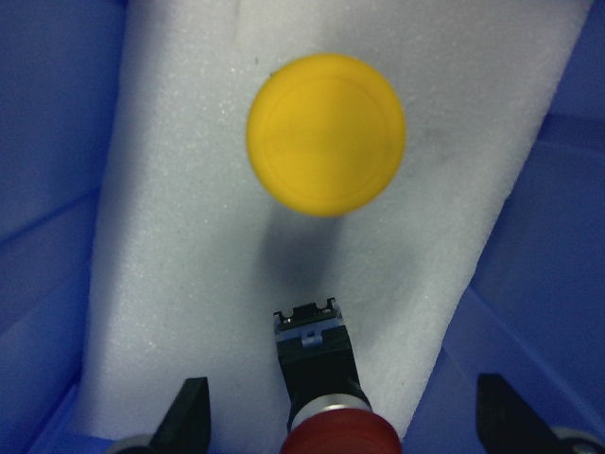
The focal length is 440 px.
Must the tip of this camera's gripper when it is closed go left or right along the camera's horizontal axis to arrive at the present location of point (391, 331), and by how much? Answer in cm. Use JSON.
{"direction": "right", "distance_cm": 2.9}

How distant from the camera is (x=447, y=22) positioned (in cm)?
17.0

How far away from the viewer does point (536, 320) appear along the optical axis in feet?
0.546

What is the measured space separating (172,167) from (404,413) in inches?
6.65

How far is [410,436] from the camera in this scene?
0.228m

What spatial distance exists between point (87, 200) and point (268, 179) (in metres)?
0.099

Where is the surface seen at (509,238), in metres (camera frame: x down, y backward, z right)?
(0.005, -0.189, 0.087)

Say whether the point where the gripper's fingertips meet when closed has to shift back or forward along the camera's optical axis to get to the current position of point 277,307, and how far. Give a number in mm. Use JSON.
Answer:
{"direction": "forward", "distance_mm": 43}

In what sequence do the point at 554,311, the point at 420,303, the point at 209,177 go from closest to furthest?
the point at 554,311 → the point at 209,177 → the point at 420,303

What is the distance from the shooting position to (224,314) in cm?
20.3

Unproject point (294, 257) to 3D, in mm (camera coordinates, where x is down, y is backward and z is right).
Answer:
(14, -196, -5)

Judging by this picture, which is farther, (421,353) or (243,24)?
(421,353)

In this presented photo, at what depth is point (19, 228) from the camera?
0.132 m

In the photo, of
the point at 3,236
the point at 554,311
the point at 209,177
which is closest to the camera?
the point at 3,236

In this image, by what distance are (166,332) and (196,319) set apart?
15 mm

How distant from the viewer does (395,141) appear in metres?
0.105

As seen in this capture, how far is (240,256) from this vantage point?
195 mm

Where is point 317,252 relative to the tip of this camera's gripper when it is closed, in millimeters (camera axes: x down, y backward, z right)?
(-47, -36, -7)

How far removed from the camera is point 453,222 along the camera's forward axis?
0.645 ft

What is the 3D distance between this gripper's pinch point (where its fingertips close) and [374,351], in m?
0.058

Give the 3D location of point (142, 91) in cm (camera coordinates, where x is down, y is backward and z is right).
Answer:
(-5.3, -17.2, -6.5)

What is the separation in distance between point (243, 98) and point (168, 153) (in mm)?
38

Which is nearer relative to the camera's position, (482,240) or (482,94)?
(482,94)

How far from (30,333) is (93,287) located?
0.133ft

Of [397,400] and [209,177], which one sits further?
[397,400]

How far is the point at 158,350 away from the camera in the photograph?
0.206 m

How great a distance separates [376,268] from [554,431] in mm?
100
